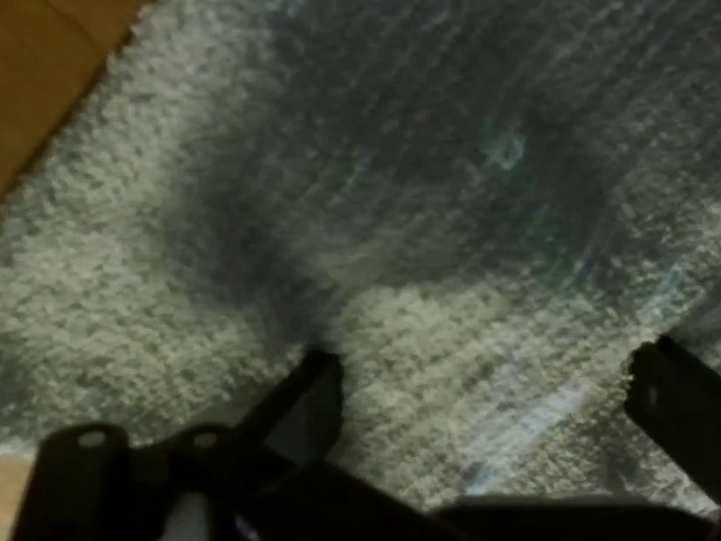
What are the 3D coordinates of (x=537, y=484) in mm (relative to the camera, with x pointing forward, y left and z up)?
(164, -45, -55)

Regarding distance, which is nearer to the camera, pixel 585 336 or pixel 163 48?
pixel 163 48

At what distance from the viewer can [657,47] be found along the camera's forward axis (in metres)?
0.128

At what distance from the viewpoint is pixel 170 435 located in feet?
0.357

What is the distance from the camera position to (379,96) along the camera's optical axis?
124 mm

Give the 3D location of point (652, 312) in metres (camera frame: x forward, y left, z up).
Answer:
(0.141, -0.064, -0.009)

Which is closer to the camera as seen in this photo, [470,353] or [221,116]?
[221,116]

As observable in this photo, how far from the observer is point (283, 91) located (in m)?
0.122

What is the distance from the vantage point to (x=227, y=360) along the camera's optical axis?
0.144 metres

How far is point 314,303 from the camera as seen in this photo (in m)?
0.143

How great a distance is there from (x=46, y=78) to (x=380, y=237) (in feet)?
0.234

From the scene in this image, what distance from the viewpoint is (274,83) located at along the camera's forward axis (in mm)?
121

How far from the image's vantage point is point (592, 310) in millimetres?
141

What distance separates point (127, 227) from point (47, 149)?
2.1 cm

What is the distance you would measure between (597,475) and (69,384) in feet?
0.425

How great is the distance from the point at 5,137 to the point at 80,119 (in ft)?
0.049

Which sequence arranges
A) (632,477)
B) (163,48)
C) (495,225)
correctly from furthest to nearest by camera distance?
(632,477) > (495,225) > (163,48)

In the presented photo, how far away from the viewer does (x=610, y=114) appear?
132 millimetres

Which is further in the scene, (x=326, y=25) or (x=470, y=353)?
(x=470, y=353)

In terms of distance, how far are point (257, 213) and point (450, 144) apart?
0.042 meters

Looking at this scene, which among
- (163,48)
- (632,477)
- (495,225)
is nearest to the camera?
(163,48)

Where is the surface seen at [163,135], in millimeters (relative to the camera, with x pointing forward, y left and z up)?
(121, 37, 26)

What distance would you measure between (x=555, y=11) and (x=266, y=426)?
96 millimetres
